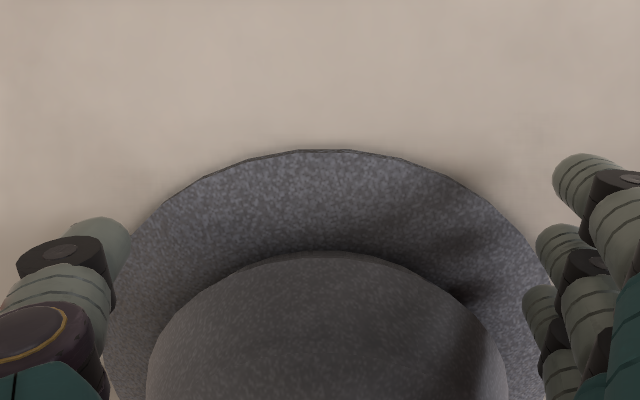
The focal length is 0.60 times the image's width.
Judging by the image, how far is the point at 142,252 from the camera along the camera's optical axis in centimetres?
25.5

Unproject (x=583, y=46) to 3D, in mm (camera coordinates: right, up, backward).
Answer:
(141, 82, -209)

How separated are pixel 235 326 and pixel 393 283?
0.085m

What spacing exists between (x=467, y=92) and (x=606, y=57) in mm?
74

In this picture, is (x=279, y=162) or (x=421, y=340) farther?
(x=279, y=162)

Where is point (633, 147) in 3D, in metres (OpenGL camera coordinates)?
(0.184, 0.031, -0.229)

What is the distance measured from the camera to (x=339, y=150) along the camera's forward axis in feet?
0.761

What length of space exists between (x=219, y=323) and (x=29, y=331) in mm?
99

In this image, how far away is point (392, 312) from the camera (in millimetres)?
197

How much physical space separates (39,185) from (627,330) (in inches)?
11.76

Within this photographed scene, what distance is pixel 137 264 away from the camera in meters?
0.258

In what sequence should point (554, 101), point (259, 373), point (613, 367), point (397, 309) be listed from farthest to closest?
point (554, 101), point (397, 309), point (259, 373), point (613, 367)

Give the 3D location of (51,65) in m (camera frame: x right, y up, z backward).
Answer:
(-0.152, 0.076, -0.220)

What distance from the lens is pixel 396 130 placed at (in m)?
0.229

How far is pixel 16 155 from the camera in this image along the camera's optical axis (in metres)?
0.242

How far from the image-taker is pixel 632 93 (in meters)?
0.217

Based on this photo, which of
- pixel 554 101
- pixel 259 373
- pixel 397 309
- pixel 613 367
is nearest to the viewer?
pixel 613 367

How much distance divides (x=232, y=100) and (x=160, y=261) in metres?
0.114

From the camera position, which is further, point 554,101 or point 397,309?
point 554,101

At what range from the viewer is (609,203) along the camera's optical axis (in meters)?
0.135

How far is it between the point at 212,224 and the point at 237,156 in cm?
4.5

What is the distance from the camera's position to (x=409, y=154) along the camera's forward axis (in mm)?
235

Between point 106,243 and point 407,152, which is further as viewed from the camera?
point 407,152
